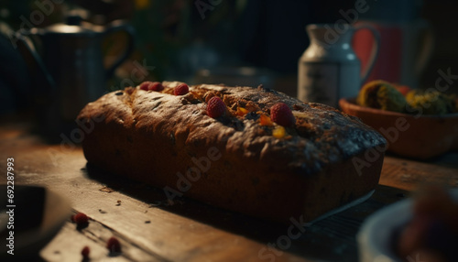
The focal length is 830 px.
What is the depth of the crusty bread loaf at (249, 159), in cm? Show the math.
Edges: (83, 107), (379, 181)
True span ≈ 27.0 cm
Apparent span = √((379 − 83)² + (181 − 107)²) = 305 px
Depth = focal length × true span ÷ apparent span = 830 × 27.0 ÷ 305 = 73.5 cm
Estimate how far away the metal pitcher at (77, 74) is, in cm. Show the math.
Edges: (68, 15), (68, 123)
True span ≈ 13.2 cm
Apparent span = 123 − 15 = 108 px
Depth = focal length × true span ÷ apparent span = 830 × 13.2 ÷ 108 = 101.4 cm
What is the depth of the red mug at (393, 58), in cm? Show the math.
Edges: (352, 46), (433, 46)
True span ≈ 10.8 cm
Apparent span = 433 − 352 = 81 px
Depth = focal length × true span ÷ apparent span = 830 × 10.8 ÷ 81 = 110.7 cm
